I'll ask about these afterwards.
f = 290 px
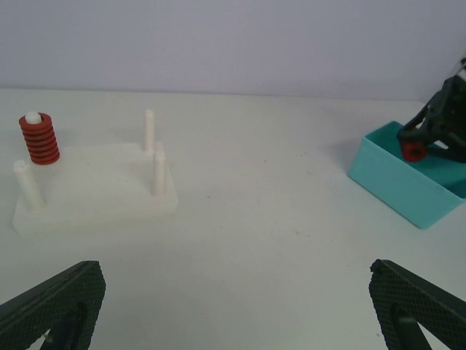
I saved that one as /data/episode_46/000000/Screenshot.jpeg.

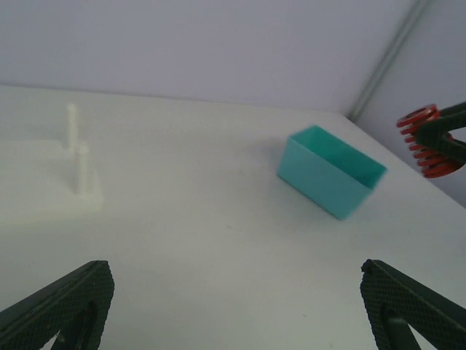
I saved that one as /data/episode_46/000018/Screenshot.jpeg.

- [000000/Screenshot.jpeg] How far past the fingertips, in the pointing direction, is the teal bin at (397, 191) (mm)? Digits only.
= 269
